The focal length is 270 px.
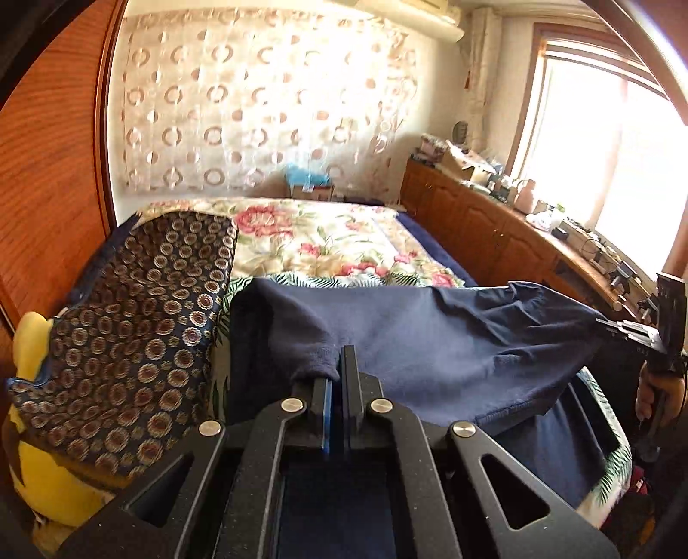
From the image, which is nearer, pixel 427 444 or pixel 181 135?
pixel 427 444

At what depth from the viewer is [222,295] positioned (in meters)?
0.239

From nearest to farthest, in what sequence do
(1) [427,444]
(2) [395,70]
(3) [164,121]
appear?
(1) [427,444], (3) [164,121], (2) [395,70]

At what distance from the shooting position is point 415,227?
4.397 ft

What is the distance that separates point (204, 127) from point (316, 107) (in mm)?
796

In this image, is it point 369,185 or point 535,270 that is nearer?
point 535,270

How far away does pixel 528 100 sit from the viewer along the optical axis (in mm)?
1150

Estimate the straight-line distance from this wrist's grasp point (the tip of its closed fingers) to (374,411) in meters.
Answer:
0.060

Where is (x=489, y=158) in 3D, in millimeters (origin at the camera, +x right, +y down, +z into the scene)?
(1161, -994, 1602)

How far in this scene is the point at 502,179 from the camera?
4.917 feet

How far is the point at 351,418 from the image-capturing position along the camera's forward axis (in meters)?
0.071

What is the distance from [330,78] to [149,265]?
1882 mm

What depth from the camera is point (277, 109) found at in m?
1.476

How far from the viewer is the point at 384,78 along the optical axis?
1.491 meters

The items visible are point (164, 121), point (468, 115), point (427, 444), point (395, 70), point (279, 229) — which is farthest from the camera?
point (468, 115)

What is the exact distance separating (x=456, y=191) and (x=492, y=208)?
1.076 feet

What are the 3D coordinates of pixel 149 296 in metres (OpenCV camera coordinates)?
(-0.164, 0.006, 0.189)

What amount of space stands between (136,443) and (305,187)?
1740mm

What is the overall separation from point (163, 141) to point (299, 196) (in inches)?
43.18

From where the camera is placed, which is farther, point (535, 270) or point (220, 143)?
point (220, 143)

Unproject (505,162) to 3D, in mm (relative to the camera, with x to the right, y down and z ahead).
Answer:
(1244, -941, 1513)

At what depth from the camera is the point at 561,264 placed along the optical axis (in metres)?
0.960

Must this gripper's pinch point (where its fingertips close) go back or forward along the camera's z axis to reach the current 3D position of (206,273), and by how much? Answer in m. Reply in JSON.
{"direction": "forward", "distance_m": 0.106}

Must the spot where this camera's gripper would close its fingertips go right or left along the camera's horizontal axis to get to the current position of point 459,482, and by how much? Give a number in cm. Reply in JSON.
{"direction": "right", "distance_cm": 3.0}

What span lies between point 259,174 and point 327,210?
81.0 centimetres

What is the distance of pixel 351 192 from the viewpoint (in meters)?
2.017

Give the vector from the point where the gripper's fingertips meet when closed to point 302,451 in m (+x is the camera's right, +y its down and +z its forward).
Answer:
(-0.009, 0.008, -0.070)
